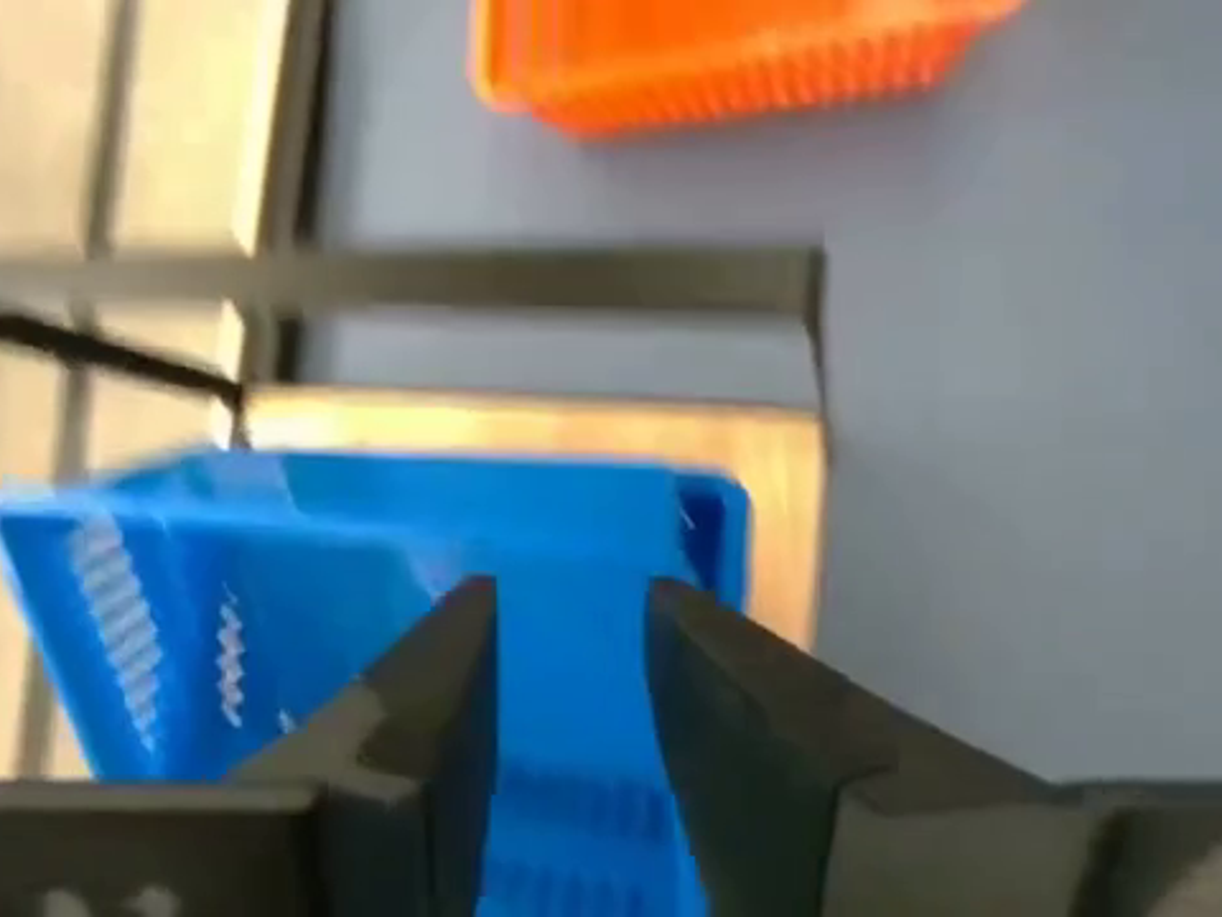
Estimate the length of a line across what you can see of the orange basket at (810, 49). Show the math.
Real span ≈ 15.0 cm
Edges: (472, 68), (950, 68)
Apparent span = 950 − 472 = 478 px
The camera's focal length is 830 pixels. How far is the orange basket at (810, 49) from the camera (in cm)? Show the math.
Depth = focal length × real span / apparent span = 830 × 15.0 / 478 = 26.0 cm
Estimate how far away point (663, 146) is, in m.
0.298
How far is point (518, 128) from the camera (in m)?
0.319
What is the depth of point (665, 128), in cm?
29.8
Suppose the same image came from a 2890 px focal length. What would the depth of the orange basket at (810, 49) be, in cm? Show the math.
Depth = focal length × real span / apparent span = 2890 × 15.0 / 478 = 90.7 cm
